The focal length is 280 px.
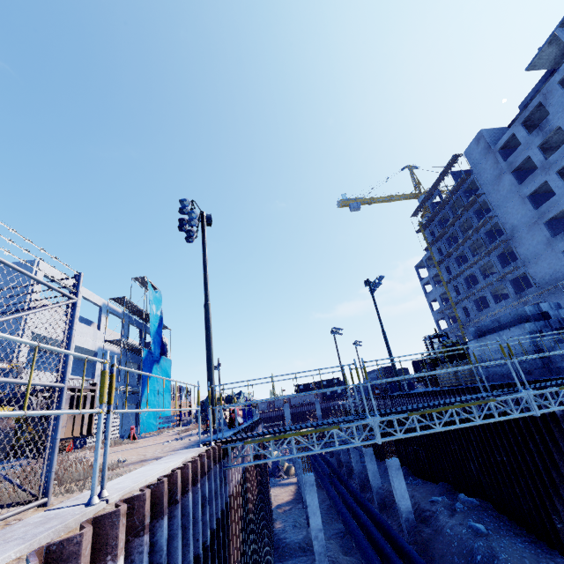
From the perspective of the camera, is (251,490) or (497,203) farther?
(497,203)

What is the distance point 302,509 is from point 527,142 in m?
46.7

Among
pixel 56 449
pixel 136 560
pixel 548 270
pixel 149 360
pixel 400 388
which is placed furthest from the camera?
pixel 548 270

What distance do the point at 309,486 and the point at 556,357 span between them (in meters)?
13.3

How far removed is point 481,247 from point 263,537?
175ft

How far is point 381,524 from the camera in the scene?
15375 mm

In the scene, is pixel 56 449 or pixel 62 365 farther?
pixel 62 365

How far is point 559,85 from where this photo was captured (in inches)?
1189

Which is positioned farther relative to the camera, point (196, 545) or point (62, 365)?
point (196, 545)

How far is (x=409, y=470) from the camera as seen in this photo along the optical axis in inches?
945

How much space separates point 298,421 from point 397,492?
180 ft

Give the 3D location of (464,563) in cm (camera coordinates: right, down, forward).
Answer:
(789, 1215, 1216)

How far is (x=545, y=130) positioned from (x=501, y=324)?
3249 cm

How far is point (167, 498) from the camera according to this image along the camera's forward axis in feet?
11.7

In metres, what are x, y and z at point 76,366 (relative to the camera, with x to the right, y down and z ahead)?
(-19.48, 7.97, 26.70)

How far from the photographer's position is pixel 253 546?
366 inches

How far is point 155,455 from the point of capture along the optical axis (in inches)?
255

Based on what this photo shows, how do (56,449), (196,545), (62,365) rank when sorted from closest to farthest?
(56,449) < (62,365) < (196,545)

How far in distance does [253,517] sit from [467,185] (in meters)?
51.7

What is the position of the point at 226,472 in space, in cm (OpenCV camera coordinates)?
(-133, 454, 671)

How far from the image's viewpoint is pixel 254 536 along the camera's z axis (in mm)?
9805

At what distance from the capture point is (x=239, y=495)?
26.7ft

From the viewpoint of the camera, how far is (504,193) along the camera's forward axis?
38.3 m
